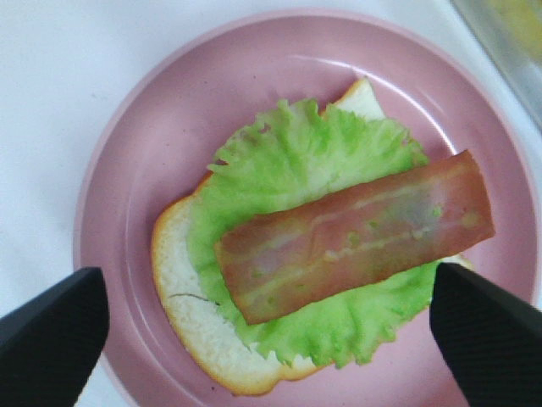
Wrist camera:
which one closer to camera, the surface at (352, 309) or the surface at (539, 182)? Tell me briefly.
I'd say the surface at (352, 309).

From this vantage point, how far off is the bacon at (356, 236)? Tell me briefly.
Around 16.5 centimeters.

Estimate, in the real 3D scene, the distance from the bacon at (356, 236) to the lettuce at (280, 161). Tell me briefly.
Approximately 4.7 centimeters.

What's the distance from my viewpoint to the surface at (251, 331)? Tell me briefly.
The surface at (251, 331) sits about 18.3 centimeters away.

